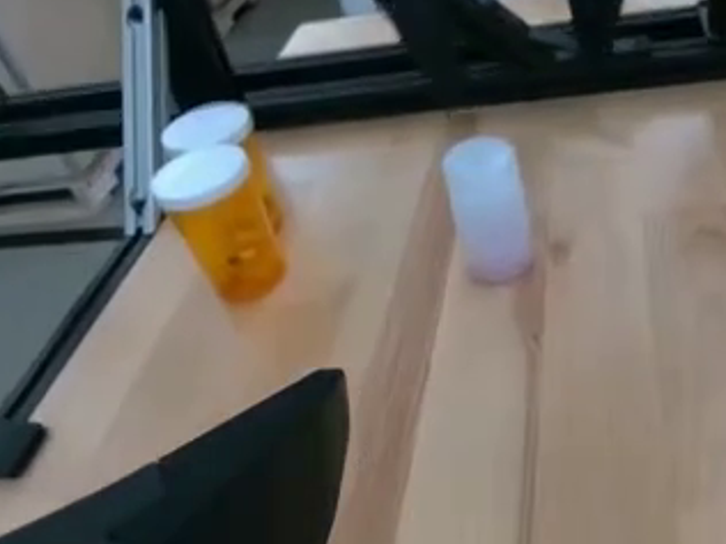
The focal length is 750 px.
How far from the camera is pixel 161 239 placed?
0.45 metres

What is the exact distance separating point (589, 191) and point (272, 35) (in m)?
2.79

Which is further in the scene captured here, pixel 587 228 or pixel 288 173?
pixel 288 173

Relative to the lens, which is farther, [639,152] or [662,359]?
[639,152]

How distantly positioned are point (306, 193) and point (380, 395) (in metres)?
0.17

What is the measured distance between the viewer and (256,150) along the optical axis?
0.40 m

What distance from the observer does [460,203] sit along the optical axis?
32.3 cm

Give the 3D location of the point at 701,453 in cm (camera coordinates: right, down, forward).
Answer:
(11.7, 6.3, 24.3)

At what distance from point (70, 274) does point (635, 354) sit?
200.4 cm

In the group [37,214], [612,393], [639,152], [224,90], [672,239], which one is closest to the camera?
[612,393]

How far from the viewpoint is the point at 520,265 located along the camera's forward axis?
0.34 meters

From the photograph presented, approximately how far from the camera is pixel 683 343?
28.2 centimetres

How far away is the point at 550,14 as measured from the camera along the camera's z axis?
53.4 centimetres

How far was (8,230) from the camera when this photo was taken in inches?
93.47

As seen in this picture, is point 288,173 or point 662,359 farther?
point 288,173

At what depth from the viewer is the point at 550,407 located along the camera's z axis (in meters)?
0.28

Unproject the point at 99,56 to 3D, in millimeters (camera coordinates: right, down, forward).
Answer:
(-778, -653, 2395)

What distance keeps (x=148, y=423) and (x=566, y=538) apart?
0.613ft

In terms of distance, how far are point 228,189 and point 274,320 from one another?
6.5 cm

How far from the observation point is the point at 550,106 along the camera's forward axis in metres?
0.45

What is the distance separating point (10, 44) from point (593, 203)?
2.08m

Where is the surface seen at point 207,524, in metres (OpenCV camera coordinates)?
(-0.013, 0.022, 0.069)

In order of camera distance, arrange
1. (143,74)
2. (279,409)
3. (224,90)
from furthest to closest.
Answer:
(224,90) > (143,74) > (279,409)
